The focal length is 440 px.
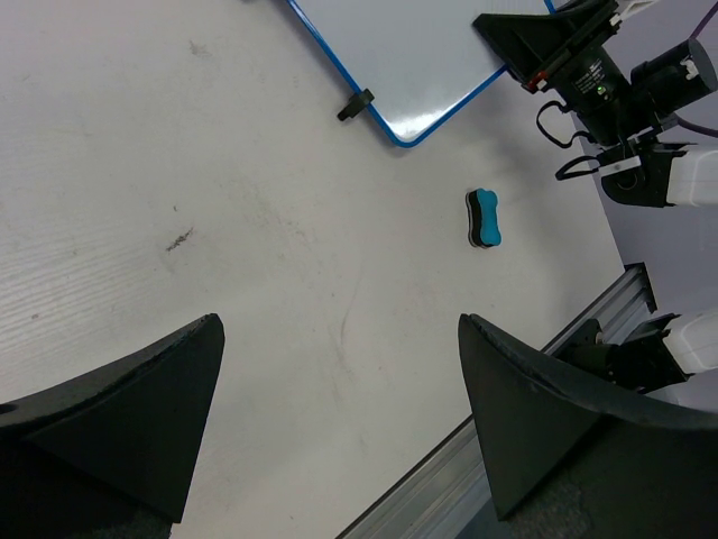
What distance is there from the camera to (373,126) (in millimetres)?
488

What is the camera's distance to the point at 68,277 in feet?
0.996

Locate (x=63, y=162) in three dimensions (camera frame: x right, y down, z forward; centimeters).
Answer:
(-21.0, -8.0, 31.2)

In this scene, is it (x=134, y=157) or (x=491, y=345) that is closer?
(x=491, y=345)

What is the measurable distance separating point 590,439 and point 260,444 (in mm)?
338

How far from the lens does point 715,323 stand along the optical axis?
0.466m

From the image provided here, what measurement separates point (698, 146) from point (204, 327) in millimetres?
519

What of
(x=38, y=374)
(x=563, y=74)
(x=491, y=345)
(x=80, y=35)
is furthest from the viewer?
(x=563, y=74)

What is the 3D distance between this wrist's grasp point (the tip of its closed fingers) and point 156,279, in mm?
239

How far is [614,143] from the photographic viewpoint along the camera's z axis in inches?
18.46

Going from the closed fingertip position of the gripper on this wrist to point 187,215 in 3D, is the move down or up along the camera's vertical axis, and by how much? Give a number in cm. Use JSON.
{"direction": "up", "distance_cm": 6.5}

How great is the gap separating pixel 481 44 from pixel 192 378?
1.535 ft

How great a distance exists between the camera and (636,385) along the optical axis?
1.742 ft

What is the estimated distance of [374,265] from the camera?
18.09 inches

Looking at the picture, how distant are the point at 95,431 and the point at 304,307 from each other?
1.076 feet

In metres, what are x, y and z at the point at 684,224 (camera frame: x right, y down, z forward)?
(0.557, -0.085, 0.739)

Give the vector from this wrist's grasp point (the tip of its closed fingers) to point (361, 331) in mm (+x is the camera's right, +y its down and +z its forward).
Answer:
(10, 40, 288)

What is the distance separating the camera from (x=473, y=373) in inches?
5.26

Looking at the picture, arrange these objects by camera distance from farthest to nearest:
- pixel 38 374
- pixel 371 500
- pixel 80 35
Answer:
pixel 371 500 → pixel 80 35 → pixel 38 374

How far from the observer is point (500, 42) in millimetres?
448

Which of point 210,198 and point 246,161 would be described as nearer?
point 210,198

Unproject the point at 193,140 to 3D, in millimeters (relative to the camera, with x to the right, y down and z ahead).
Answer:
(-137, -112, 370)

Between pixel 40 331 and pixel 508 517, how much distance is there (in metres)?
0.309

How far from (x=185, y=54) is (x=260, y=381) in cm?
28.7

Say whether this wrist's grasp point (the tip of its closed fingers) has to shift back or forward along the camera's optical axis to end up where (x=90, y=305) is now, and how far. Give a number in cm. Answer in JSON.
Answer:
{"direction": "forward", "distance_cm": 15.9}

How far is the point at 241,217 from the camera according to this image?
1.258 ft

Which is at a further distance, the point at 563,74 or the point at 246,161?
the point at 563,74
